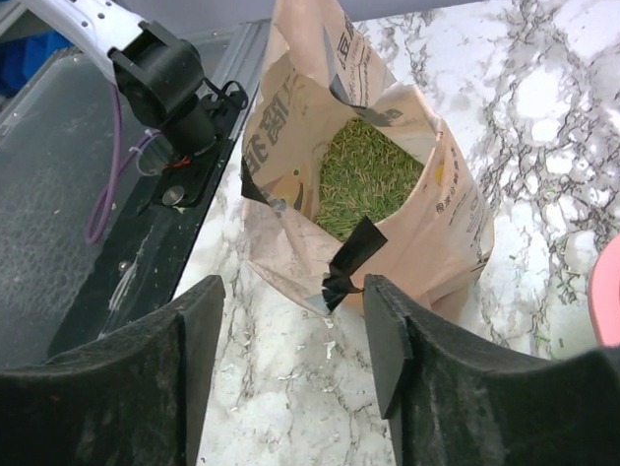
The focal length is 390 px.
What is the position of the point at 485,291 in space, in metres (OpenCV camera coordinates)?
(0.141, 0.047, 0.309)

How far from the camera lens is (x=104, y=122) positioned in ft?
2.067

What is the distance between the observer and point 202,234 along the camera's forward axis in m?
0.432

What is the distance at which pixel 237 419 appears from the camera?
0.311 metres

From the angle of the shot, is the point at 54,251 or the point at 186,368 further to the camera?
the point at 54,251

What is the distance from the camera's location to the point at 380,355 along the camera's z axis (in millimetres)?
122

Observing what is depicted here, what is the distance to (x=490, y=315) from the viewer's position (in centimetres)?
29.7

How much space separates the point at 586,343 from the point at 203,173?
0.415 m

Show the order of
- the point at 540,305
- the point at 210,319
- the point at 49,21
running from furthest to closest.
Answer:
the point at 49,21 > the point at 540,305 > the point at 210,319

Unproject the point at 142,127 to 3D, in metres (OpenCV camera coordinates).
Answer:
(-0.255, -0.160, 0.585)

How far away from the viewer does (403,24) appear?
0.538m

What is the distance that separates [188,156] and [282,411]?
13.17 inches

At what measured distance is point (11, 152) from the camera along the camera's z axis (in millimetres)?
674

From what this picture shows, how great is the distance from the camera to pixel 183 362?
0.098 metres

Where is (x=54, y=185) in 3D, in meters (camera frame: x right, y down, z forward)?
(-0.383, -0.071, 0.576)

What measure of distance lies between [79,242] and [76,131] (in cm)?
26.2

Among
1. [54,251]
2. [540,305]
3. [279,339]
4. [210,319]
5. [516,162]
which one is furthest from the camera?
[54,251]

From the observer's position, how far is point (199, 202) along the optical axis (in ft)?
1.516

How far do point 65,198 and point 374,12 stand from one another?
53.1 centimetres

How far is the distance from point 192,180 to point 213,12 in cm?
37.0

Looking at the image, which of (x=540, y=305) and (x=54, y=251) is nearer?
(x=540, y=305)

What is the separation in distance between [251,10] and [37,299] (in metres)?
0.543

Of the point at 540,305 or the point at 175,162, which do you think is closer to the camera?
the point at 540,305
